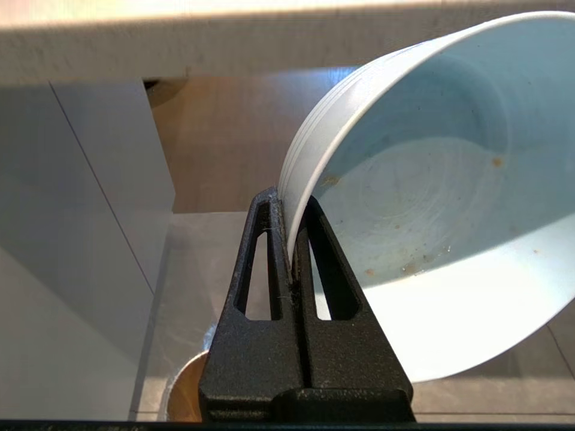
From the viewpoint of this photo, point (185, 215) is 1.09 m away.
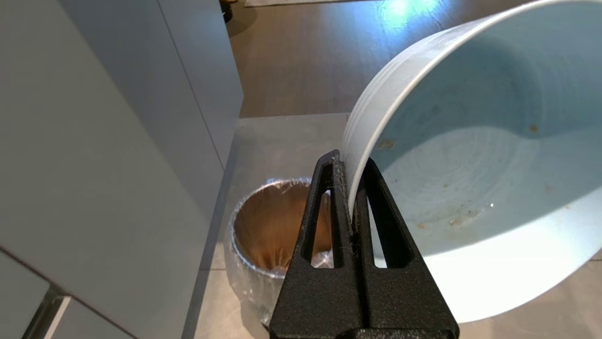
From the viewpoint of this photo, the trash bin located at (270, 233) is 0.63 m away.
